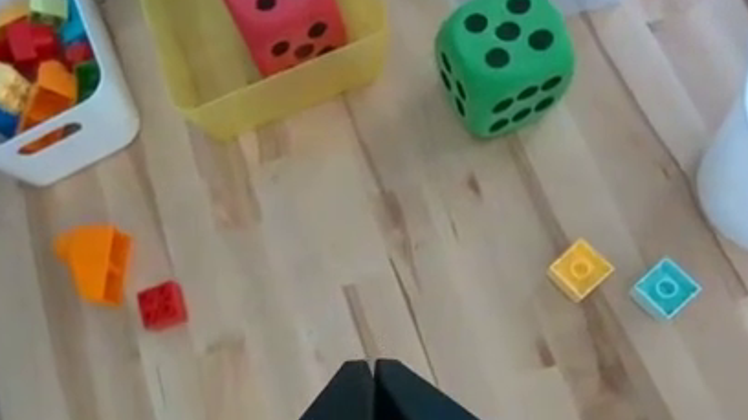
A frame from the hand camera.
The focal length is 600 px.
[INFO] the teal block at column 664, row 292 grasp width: 4 cm
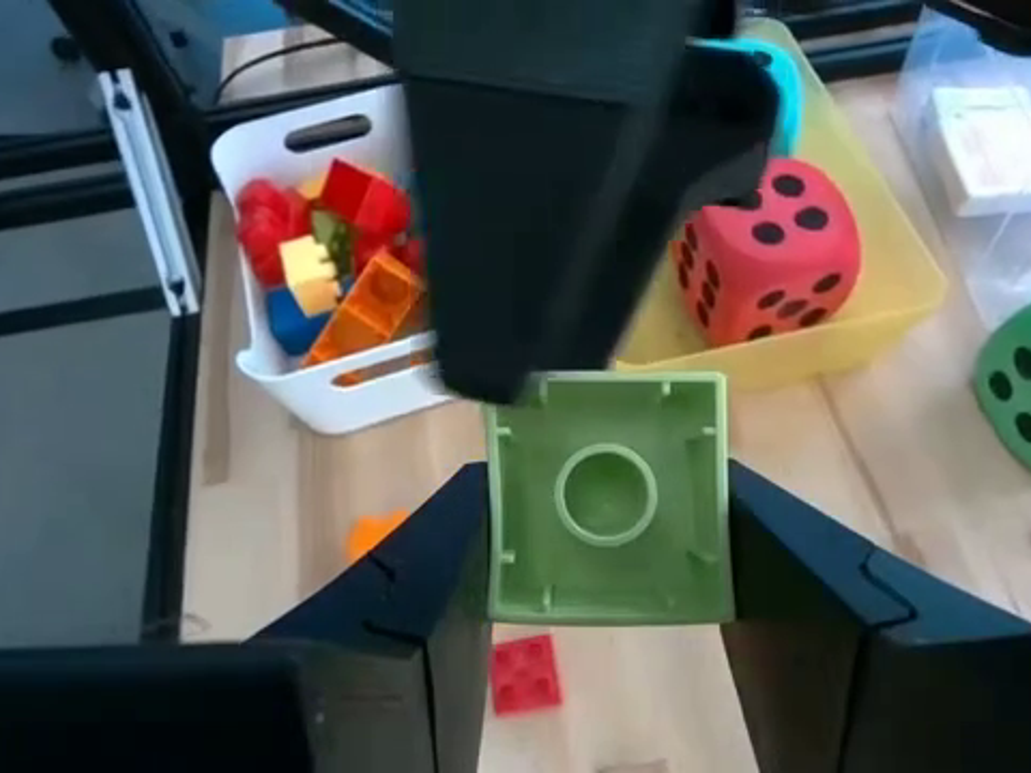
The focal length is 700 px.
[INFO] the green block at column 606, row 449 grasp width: 3 cm
